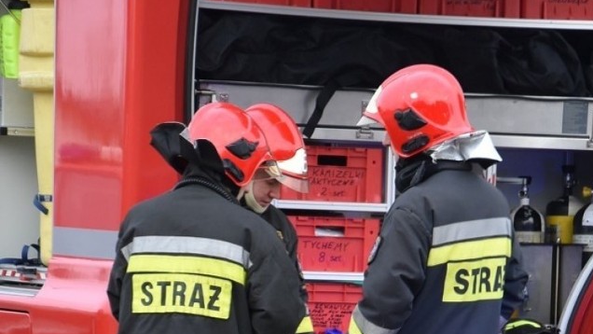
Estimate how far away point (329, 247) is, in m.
16.266
